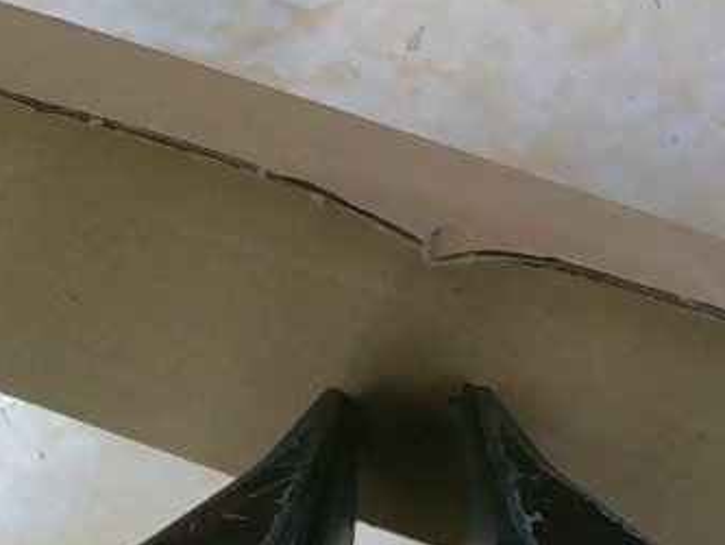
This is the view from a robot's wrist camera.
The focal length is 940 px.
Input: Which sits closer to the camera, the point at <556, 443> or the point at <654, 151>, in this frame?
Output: The point at <556, 443> is nearer the lens.
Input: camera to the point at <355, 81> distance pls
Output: 0.350 m.
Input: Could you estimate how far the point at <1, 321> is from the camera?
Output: About 0.163 m from the camera.
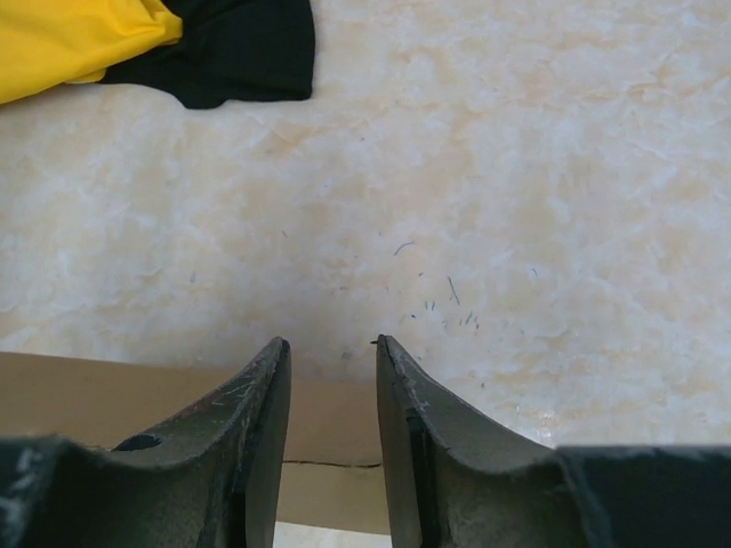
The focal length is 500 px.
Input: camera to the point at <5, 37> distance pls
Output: 0.452 m.
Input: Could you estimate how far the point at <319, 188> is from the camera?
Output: About 0.440 m from the camera.
